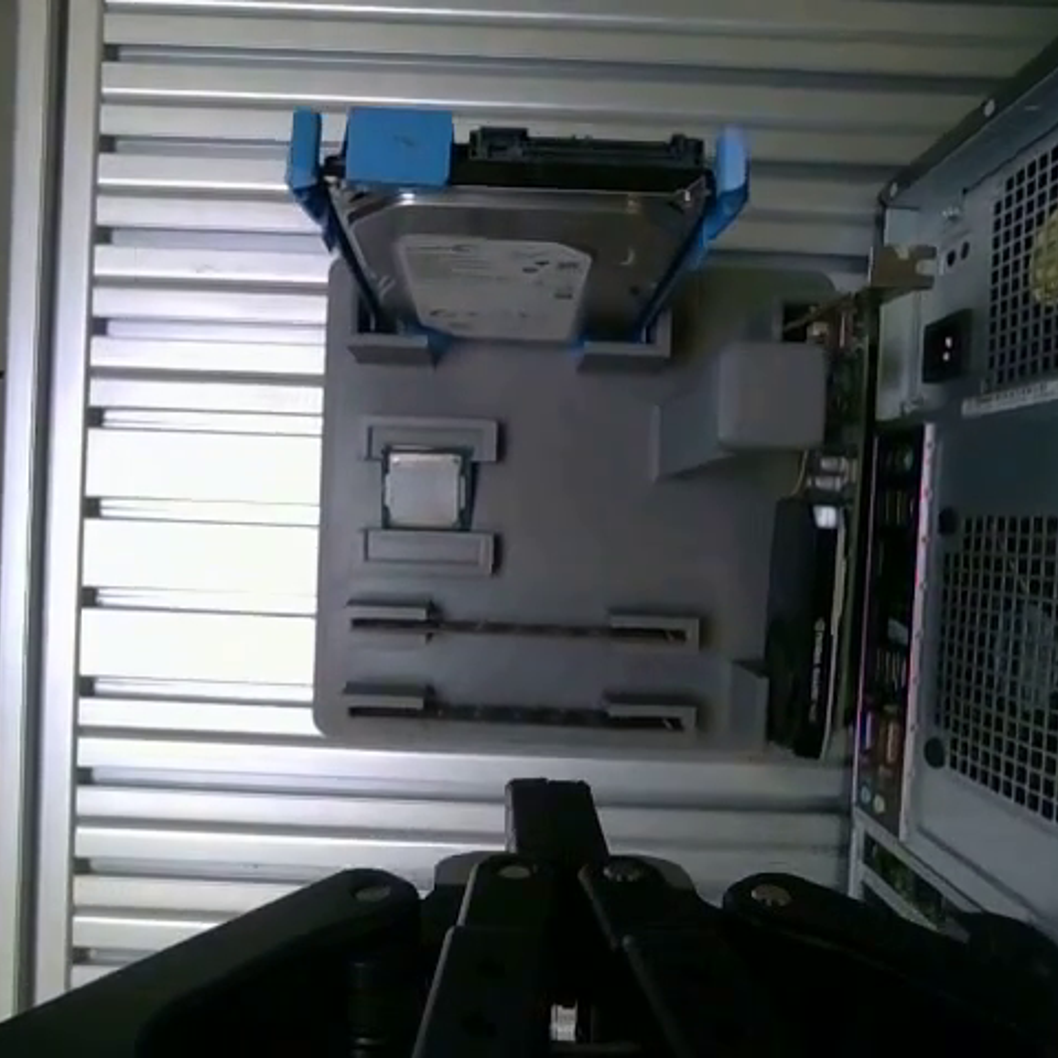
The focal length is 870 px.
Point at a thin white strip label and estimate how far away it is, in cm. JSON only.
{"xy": [1039, 395], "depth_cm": 25.7}
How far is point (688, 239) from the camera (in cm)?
24.8
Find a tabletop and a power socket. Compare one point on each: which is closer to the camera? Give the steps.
Tabletop: pixel (199, 331), depth ≈ 37.7 cm
Power socket: pixel (946, 347), depth ≈ 33.9 cm
Compare the depths: 33.9 < 37.7
Answer: power socket
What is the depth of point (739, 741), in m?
0.37
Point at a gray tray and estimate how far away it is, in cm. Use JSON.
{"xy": [534, 554], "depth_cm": 36.8}
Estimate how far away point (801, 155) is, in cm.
37.4
